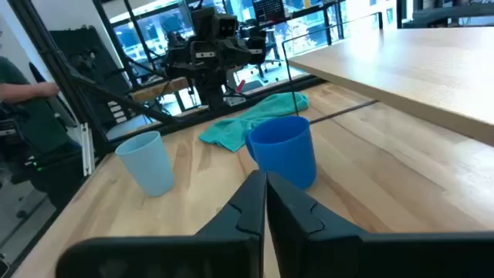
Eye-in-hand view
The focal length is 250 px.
Please estimate how far the royal-blue mug located at <280, 147> lies ahead of the gripper tips along its pointing axis. Measure in cm.
19.7 centimetres
Does the royal-blue mug located at <280, 147> lie left or right of the jaws?
right
